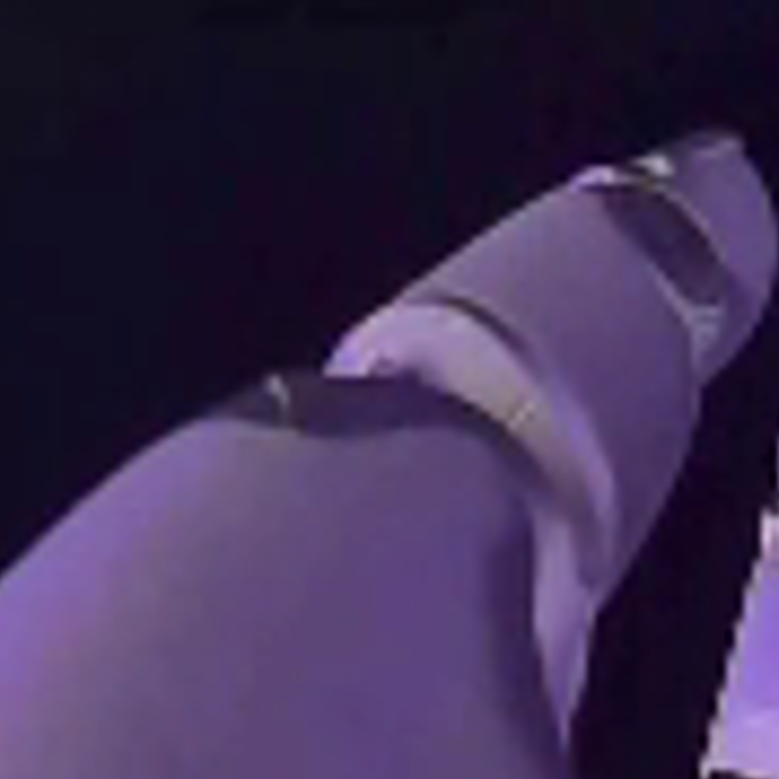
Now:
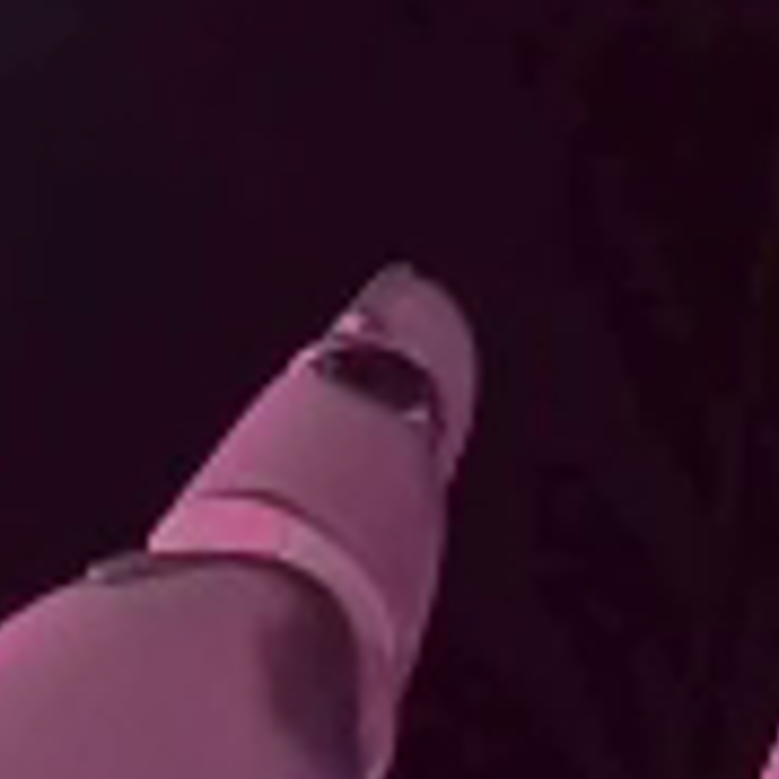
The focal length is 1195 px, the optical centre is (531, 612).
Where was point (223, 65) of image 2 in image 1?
out of view
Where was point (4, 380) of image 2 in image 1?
out of view
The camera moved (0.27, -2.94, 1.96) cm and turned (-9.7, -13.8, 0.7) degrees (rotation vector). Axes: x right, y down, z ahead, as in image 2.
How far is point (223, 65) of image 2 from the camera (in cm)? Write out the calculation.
Match in image 1: out of view, so can't triangulate
Depth by eye: about 71.5 cm
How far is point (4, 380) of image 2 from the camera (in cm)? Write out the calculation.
Match in image 1: out of view, so can't triangulate
Depth by eye: about 75.6 cm
